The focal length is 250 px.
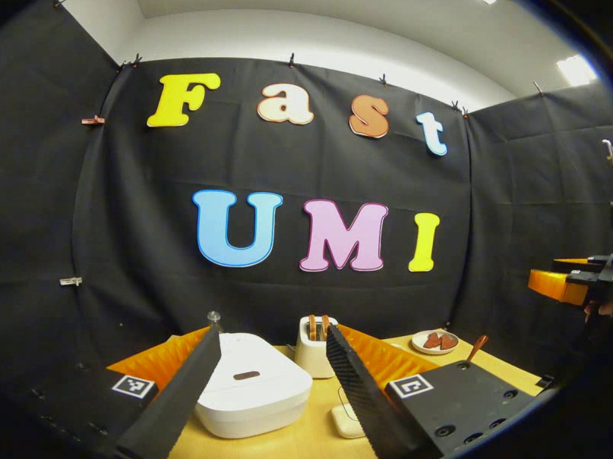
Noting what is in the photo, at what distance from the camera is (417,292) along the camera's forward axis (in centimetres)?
103.4

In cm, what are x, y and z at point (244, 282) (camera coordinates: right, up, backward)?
(-22.2, -22.5, -85.6)

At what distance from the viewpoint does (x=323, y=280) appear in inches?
36.27

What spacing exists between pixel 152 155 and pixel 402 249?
1.123 m

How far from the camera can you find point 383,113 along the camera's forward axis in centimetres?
101.8

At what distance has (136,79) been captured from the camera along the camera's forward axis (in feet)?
2.354

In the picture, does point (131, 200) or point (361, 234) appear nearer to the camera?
point (131, 200)

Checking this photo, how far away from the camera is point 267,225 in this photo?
0.881 m

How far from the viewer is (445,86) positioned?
4.185 ft

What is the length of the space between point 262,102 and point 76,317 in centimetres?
129.7

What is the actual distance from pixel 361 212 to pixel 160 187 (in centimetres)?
78.9

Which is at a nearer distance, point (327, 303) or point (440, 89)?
point (327, 303)

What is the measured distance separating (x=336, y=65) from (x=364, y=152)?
628mm

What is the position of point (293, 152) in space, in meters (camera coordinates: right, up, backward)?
(-0.045, 0.349, -0.923)

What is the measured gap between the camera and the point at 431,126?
1.061 meters

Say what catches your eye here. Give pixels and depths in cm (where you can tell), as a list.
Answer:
- pale container (345,420)
- small bottle (213,317)
- wooden spoon (476,346)
- wooden table (283,457)
- white rice cooker (251,394): 33.6 cm
- white toaster (316,345): 59.5 cm

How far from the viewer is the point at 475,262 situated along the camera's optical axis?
3.444 ft

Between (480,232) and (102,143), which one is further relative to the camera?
(480,232)
